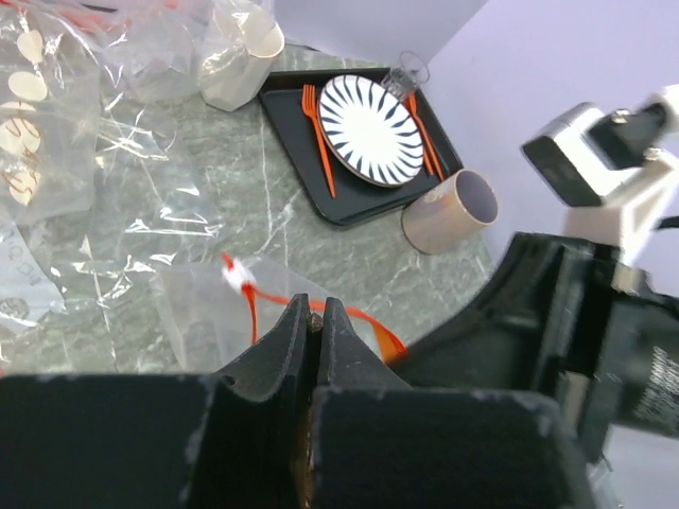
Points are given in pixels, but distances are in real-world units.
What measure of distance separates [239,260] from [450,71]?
1.884 ft

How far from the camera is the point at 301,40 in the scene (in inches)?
26.57

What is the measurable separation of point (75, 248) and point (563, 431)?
45.1 cm

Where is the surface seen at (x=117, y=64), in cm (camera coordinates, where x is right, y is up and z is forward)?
(-22.6, 19.8, 42.1)

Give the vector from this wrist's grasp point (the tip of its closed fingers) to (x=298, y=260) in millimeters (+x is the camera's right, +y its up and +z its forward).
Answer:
(-43, 14, 371)

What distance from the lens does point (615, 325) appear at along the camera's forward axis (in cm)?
15.0

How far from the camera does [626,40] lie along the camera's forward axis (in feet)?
1.864

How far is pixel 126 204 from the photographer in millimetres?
434

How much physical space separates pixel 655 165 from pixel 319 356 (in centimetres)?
16.0

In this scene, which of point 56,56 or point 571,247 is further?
point 56,56

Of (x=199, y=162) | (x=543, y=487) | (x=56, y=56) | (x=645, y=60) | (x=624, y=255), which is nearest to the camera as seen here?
(x=543, y=487)

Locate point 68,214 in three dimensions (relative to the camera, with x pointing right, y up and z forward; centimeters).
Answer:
(-26.3, 4.1, 40.1)

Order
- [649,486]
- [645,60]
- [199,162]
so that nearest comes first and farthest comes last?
1. [199,162]
2. [645,60]
3. [649,486]

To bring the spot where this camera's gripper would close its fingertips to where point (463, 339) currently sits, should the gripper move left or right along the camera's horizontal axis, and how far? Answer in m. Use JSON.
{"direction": "right", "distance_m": 0.060}

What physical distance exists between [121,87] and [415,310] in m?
0.456

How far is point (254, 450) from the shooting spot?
0.174ft

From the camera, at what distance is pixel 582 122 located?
6.69 inches

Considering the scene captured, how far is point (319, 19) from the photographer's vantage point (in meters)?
0.643

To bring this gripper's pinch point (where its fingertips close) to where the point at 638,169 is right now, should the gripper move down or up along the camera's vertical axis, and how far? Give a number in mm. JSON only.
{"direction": "up", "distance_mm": 54}

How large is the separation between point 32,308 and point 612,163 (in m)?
0.429

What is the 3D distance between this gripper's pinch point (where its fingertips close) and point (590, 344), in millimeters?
106

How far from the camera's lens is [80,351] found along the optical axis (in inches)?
14.44

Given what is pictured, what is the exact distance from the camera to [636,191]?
0.166 meters

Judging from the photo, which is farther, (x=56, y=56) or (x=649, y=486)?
(x=649, y=486)

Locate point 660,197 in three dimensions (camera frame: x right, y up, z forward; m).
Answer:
(0.126, 0.023, 0.160)

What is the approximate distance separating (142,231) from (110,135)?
11.7 centimetres

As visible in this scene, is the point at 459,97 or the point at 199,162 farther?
the point at 459,97
